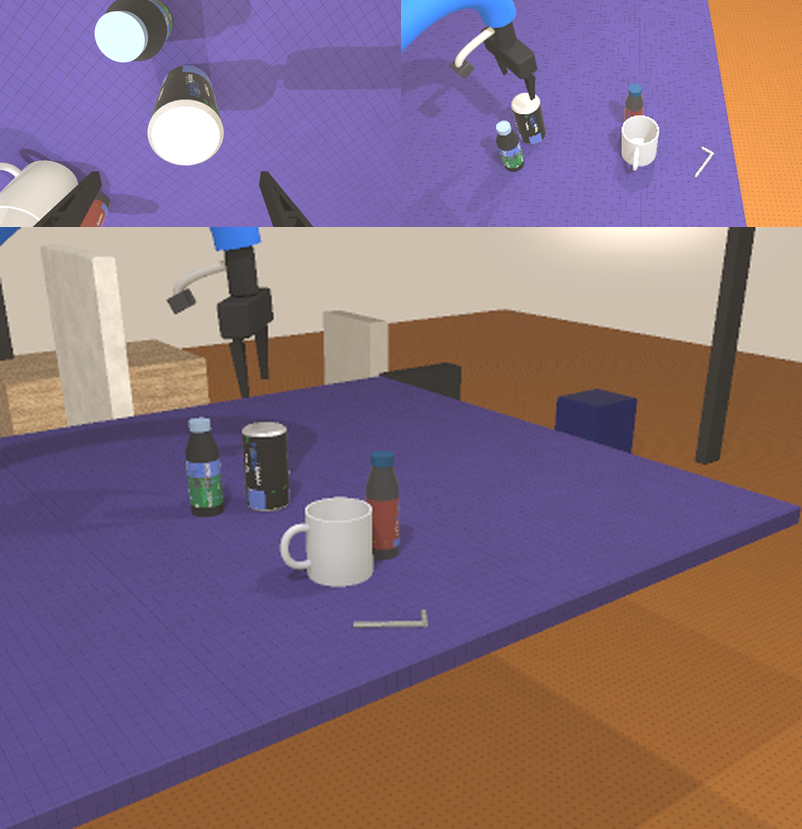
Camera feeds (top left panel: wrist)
Along the approach axis only, how far from the fingertips to the bottle near (131, 32)? Answer in inches.
1.4 inches.
Say whether the arm needs to shift left or right to align with the mug.
Left.
Along the approach vector, what's the offset from the TCP to the mug? Answer in inches.
4.8 inches.
Still short of the can after the jaws advance 3.8 inches straight ahead?
No.
Check the wrist cam and decide if the hand goes up or down to aim at the mug.
Down.
Left or right of the gripper: the bottle near (131, 32)?
Left.
Need the vertical delta between the gripper's pointing axis and the can in end-effector coordinates. Answer in inches.
0.5 inches up.
